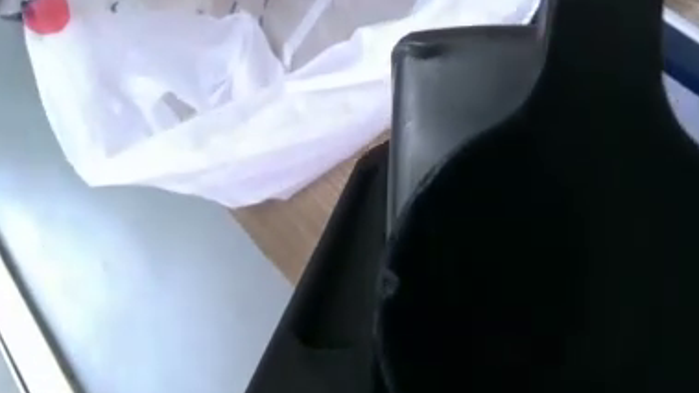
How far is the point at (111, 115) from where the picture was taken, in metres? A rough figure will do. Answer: 0.31
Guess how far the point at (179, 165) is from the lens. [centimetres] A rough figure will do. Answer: 28
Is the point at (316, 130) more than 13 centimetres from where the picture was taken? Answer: yes
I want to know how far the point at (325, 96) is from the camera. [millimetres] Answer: 248
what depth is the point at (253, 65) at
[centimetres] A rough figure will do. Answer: 34
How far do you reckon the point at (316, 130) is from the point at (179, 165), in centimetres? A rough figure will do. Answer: 7
